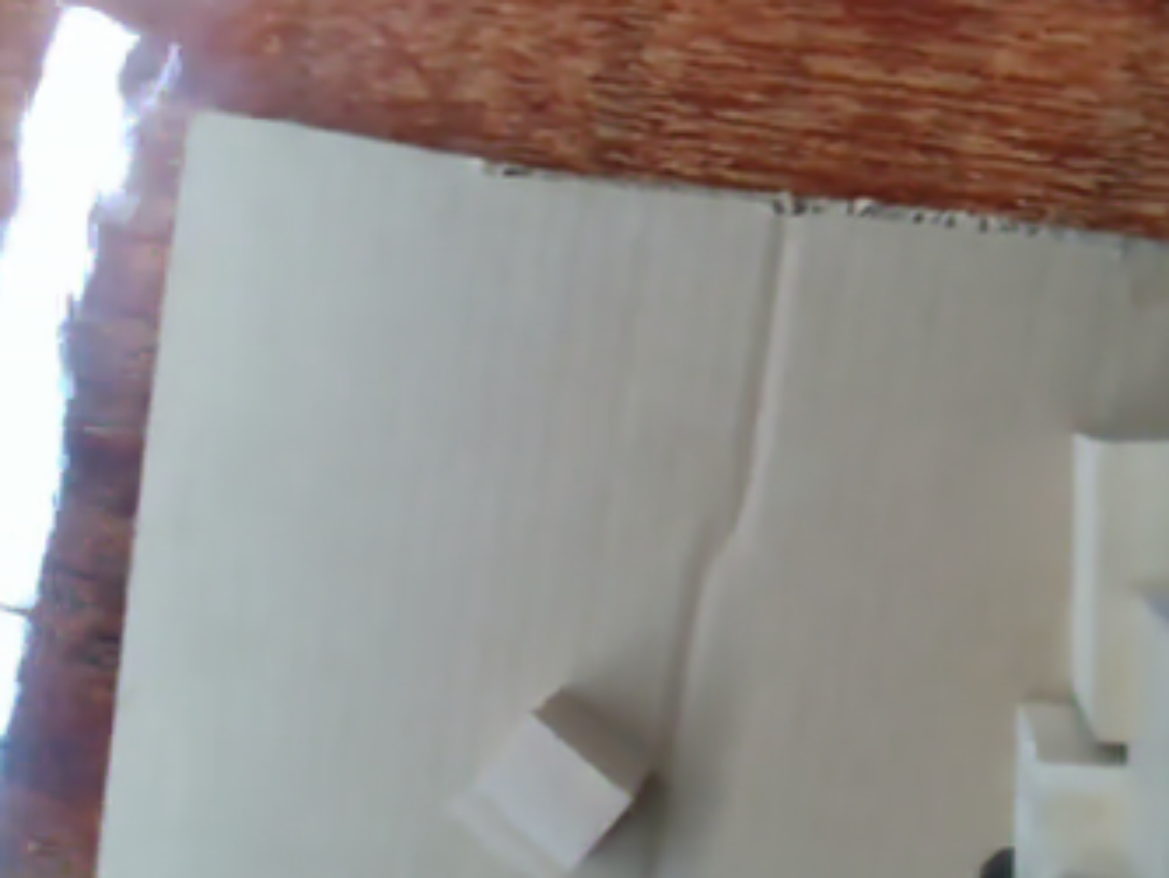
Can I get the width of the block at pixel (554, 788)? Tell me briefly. roughly 0.039 m
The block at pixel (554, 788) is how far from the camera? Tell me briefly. Approximately 0.358 m.
